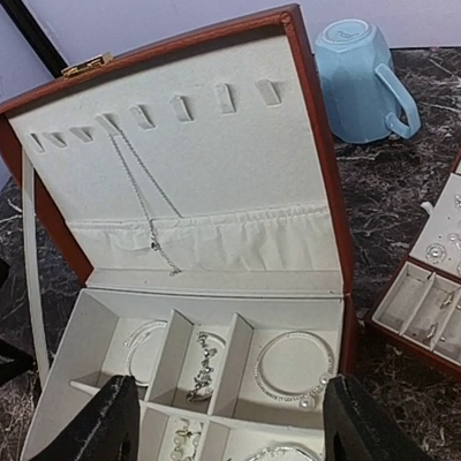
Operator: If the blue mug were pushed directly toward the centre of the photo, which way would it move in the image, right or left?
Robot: left
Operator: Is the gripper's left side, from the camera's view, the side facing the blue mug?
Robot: no
